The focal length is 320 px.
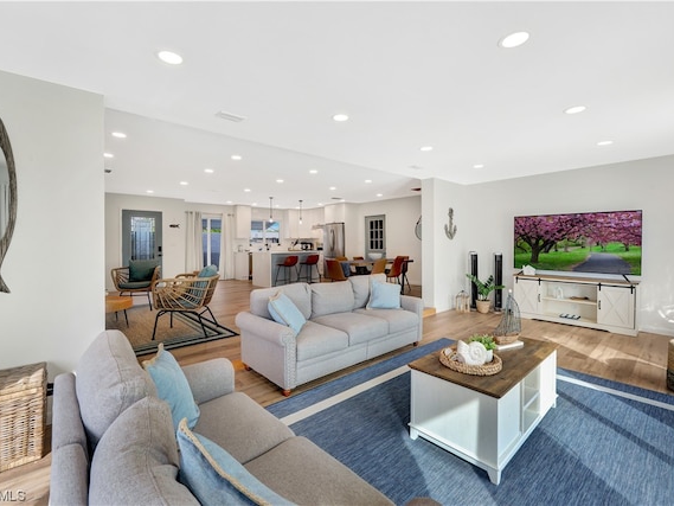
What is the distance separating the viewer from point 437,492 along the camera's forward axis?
5.73 feet

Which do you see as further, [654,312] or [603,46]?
[654,312]

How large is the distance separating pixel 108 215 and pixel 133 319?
3.99 meters

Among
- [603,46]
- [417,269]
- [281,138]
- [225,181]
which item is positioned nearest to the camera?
[603,46]

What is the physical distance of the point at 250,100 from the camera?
8.62 ft

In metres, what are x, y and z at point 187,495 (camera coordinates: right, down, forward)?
(-0.33, 0.53, 0.68)

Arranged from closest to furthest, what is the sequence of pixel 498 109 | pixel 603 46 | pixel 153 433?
pixel 153 433 → pixel 603 46 → pixel 498 109

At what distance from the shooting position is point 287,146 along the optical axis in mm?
3869

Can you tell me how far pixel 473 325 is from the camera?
5.01 m

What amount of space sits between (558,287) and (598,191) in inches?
63.1

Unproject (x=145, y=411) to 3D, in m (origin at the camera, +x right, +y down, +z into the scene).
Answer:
(-0.57, 0.47, 0.92)

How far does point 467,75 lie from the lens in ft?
7.46

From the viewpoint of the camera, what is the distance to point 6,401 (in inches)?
70.5

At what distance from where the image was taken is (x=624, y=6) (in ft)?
5.45

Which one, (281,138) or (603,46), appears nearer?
(603,46)

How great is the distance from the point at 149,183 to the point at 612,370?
7.84 meters

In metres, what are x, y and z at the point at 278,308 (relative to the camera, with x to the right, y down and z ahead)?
(-0.55, 0.52, 2.97)

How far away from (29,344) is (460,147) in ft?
14.9

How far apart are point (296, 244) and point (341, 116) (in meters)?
8.35

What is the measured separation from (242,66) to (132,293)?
5.60 meters

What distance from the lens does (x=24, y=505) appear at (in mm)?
1595

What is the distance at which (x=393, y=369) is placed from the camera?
3328 millimetres

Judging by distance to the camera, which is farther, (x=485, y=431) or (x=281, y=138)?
(x=281, y=138)
